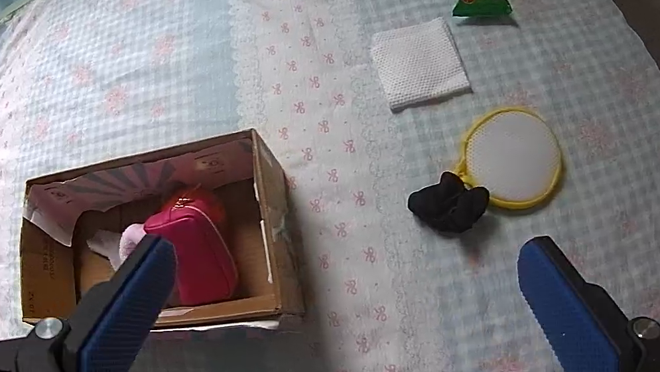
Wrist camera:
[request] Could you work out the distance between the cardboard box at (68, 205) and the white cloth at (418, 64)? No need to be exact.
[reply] 482 mm
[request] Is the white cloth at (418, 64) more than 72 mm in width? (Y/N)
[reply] Y
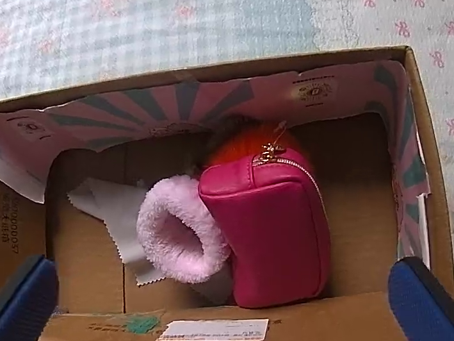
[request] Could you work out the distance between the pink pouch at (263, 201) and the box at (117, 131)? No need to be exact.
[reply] 147 mm
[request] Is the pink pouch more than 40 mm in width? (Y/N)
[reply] Y
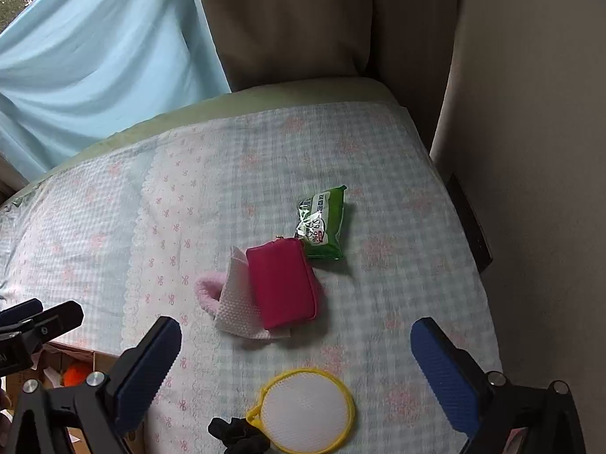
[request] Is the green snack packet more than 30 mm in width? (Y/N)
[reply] Y
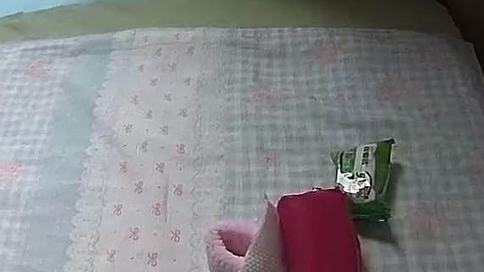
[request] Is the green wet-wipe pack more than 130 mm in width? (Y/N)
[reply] N
